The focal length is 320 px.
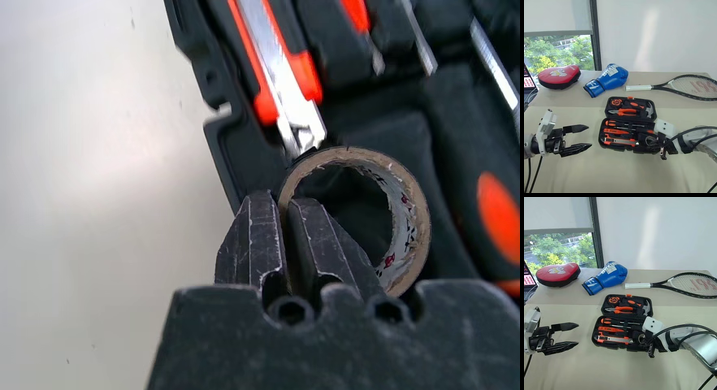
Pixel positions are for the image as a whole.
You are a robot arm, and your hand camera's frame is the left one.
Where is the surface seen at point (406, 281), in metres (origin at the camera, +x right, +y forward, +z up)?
(0.051, 0.108, -0.030)

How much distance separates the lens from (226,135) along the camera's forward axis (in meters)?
0.134

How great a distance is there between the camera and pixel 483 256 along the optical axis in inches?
4.65

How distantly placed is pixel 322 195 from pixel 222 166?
0.138ft

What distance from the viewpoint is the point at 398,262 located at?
0.119 m

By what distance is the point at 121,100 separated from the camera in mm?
166

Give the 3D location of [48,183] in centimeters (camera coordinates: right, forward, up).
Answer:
(-10.7, 16.2, 0.5)

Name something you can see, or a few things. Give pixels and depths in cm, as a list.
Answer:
- tape roll (396, 213): 12.3 cm

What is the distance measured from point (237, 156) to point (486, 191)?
0.318 feet

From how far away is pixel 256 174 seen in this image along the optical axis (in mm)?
130

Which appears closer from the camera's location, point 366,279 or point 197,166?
point 366,279

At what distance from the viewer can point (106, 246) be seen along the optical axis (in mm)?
153

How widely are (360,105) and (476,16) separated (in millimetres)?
62

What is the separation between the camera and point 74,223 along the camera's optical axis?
15.7cm

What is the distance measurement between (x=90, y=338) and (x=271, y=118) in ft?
0.430

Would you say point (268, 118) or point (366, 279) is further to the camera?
point (268, 118)

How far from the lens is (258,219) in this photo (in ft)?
0.277
